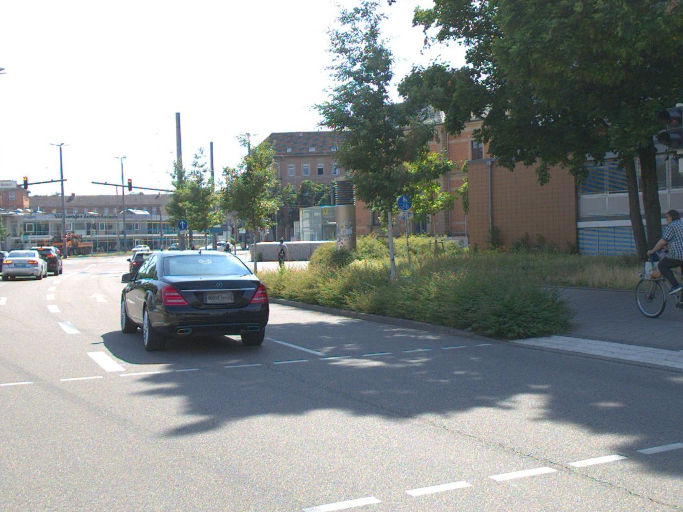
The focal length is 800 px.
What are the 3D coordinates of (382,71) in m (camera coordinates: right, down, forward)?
(0.90, -3.85, 17.56)

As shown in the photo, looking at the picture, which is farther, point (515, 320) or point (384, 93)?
point (384, 93)

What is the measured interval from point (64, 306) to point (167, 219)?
1109 inches

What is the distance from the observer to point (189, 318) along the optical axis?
1146 cm

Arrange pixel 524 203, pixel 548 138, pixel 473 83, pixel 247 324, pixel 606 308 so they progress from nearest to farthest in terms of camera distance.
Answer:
pixel 247 324, pixel 606 308, pixel 548 138, pixel 473 83, pixel 524 203

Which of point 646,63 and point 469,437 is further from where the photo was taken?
point 646,63

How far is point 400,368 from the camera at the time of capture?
1031 centimetres

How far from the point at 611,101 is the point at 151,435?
14.6 meters

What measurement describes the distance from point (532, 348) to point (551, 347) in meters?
0.29

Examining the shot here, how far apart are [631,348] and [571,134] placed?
11.7 m

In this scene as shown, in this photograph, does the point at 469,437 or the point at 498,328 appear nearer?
the point at 469,437

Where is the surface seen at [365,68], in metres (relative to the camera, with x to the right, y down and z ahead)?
(0.55, -4.05, 18.25)

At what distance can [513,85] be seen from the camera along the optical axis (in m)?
21.2

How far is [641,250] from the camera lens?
2386 centimetres

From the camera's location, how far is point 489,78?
23054mm

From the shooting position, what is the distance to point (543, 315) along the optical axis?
1331cm

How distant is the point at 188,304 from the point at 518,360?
15.3 ft

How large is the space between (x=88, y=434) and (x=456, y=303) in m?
8.69

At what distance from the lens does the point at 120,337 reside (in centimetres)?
1448

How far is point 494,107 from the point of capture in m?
24.5

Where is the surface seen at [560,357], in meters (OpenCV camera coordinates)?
(2.98, 1.32, 10.90)

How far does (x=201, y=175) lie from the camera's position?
40.3m

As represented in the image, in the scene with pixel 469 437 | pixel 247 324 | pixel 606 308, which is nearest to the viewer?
pixel 469 437
